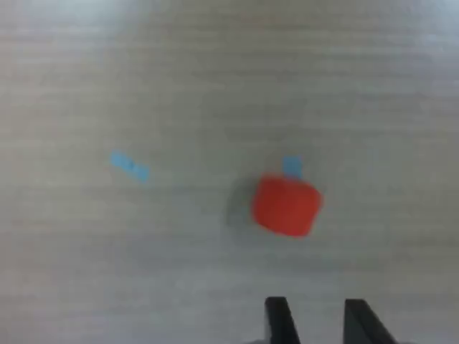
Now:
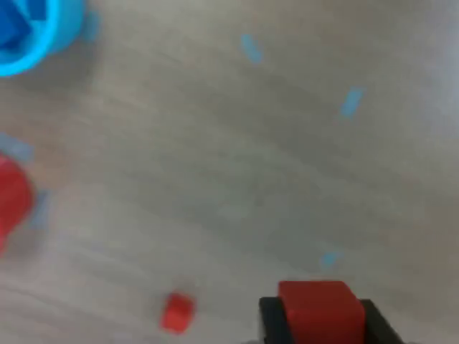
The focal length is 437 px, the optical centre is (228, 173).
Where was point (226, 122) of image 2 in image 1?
[146, 272]
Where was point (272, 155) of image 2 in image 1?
[227, 286]
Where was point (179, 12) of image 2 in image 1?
[15, 171]
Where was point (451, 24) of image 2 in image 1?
[372, 26]
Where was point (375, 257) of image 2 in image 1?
out of view
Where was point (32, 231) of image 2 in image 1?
out of view
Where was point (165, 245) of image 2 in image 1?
out of view
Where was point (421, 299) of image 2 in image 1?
out of view
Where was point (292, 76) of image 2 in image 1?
[198, 182]
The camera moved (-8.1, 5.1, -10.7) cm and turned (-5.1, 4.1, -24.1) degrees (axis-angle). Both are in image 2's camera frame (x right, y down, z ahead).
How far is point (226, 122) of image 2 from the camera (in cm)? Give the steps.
Same point in image 1: (146, 272)
Lens distortion: small
Corrected for the turn = (146, 272) rotated by (5.1, -4.1, 24.1) degrees = (90, 186)
Shift in x = 90 − 226 = -136 px
Pixels from centre = 90 − 228 = -138 px
Depth = (focal length × move right − pixels from centre × move ahead) ÷ shift = (437 × (-8.1) − (-138) × (-10.7)) ÷ (-136) = (-3539.7 − 1476.6) ÷ (-136) = -5016.3 ÷ (-136) = 36.9 cm
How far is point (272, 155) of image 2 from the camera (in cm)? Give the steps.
Same point in image 1: (227, 286)
Lens distortion: small
Corrected for the turn = (227, 286) rotated by (5.1, -4.1, 24.1) degrees = (159, 230)
Shift in x = 159 − 272 = -113 px
Pixels from centre = 159 − 228 = -69 px
Depth = (focal length × move right − pixels from centre × move ahead) ÷ shift = (437 × (-8.1) − (-69) × (-10.7)) ÷ (-113) = (-3539.7 − 738.3) ÷ (-113) = -4278 ÷ (-113) = 37.9 cm
